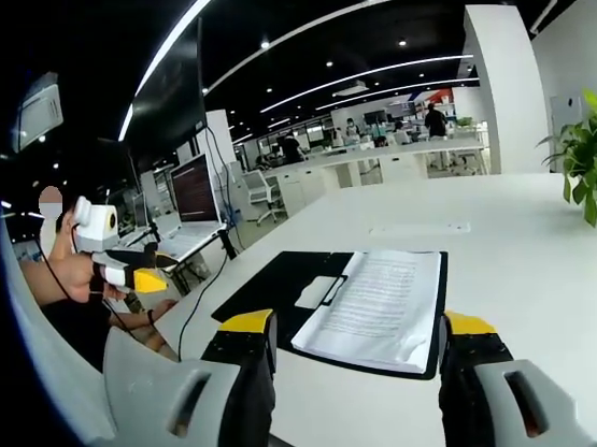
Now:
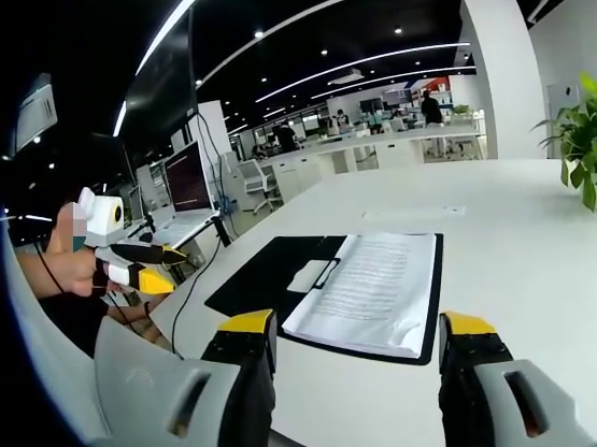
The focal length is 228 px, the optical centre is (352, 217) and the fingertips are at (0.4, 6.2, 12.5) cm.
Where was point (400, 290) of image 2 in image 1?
[406, 308]
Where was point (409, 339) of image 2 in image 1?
[415, 355]
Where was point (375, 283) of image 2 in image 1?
[383, 301]
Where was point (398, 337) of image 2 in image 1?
[405, 354]
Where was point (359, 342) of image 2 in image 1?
[367, 358]
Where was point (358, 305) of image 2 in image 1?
[366, 323]
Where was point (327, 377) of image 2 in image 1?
[335, 391]
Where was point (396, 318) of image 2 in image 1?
[402, 335]
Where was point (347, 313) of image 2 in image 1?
[356, 330]
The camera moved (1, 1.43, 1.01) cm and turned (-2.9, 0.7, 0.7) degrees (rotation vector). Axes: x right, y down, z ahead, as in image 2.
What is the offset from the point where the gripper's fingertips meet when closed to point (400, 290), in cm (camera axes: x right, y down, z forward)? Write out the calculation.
Same point in image 1: (406, 308)
Lens distortion: small
Corrected for the turn = (406, 308) rotated by (2.9, -0.7, -0.7) degrees = (403, 294)
Disparity in y = 294 − 290 = 4 px, too small to triangulate
Depth ≈ 35.0 cm
Right of the camera ≈ 7.8 cm
Down from the camera ≈ 11.8 cm
From the fingertips = (right, down, depth) − fingertips = (7.8, 11.8, 35.0) − (0.4, 6.2, 12.5) = (7.4, 5.6, 22.5) cm
Between the fingers? no
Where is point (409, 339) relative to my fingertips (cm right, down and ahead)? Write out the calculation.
Same point in image 1: (415, 355)
Lens distortion: too large to triangulate
Depth ≈ 25.8 cm
Right of the camera ≈ 7.3 cm
Down from the camera ≈ 15.7 cm
From the fingertips = (right, down, depth) − fingertips = (7.3, 15.7, 25.8) − (0.4, 6.2, 12.5) = (6.9, 9.5, 13.3) cm
Between the fingers? no
